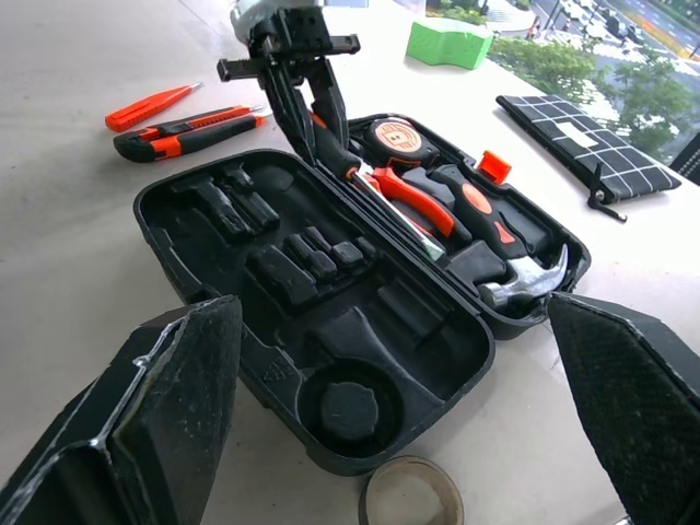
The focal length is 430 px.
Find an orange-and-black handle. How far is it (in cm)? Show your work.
Pixel: (475, 210)
Edge pixels: (465, 224), (491, 203)
Apparent size = sqrt((491 - 465)**2 + (224 - 203)**2) = 33 px
Real size ~ 2.9 cm
Depth = focal length * real size / apparent size = 430 * 2.9 / 33 = 37.8 cm
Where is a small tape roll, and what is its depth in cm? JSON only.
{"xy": [407, 465], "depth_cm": 24.0}
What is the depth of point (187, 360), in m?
0.069
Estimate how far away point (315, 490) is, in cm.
22.6
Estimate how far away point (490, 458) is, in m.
0.253
